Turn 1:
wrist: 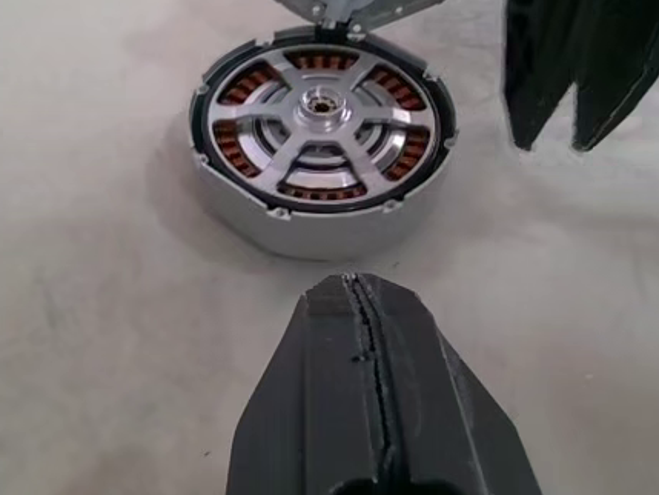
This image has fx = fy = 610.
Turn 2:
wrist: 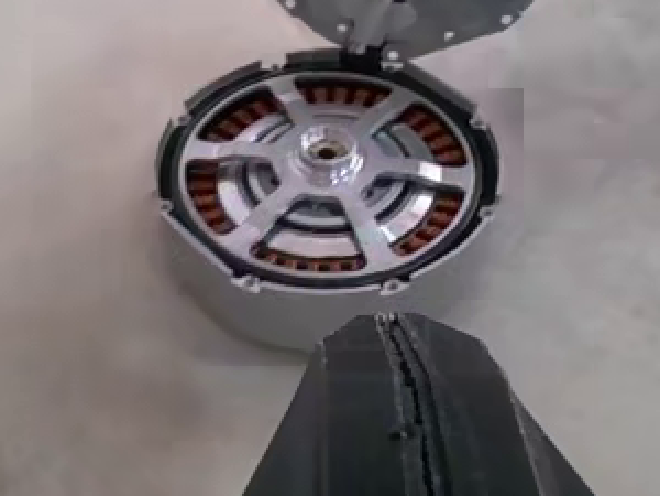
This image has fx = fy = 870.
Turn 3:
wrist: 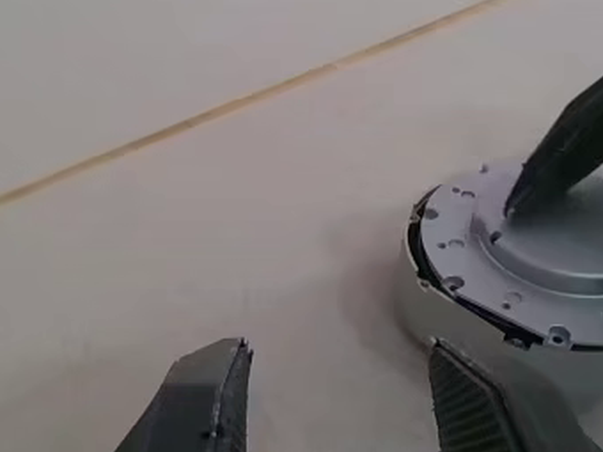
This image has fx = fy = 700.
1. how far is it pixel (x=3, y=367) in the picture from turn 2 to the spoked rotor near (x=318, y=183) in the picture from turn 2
0.092 meters.
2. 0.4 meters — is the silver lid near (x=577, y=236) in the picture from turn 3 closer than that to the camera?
Yes.
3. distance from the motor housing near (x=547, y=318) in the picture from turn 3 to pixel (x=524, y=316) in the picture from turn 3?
0.007 meters.
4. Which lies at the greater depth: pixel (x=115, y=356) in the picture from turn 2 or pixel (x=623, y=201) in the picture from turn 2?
Pixel (x=623, y=201) in the picture from turn 2.
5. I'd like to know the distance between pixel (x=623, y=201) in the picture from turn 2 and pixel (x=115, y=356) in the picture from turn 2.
0.148 meters.
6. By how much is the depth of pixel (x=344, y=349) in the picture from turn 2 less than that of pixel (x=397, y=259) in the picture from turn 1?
0.123 meters.
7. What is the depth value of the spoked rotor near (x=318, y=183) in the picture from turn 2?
0.220 meters.
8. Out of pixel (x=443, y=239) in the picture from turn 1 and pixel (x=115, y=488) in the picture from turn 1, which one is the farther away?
Pixel (x=443, y=239) in the picture from turn 1.
